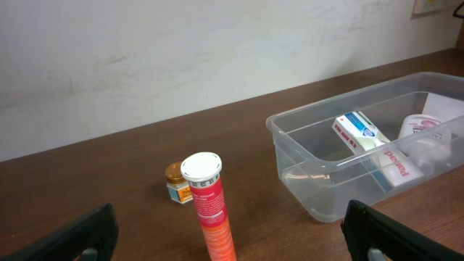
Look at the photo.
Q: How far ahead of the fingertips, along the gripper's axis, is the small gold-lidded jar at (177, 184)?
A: 19.3 cm.
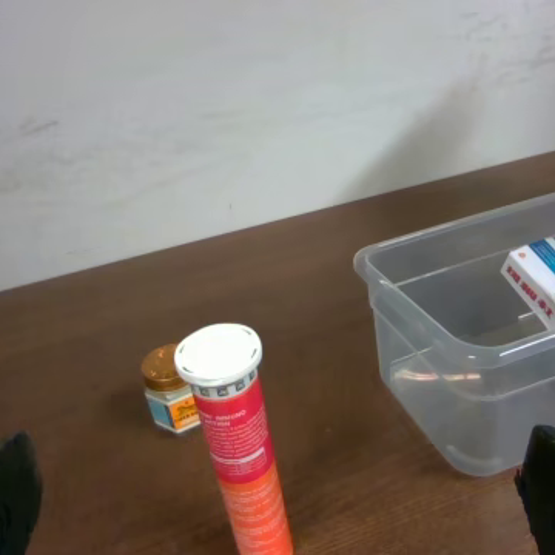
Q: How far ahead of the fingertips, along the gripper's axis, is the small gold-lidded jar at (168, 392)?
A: 19.4 cm.
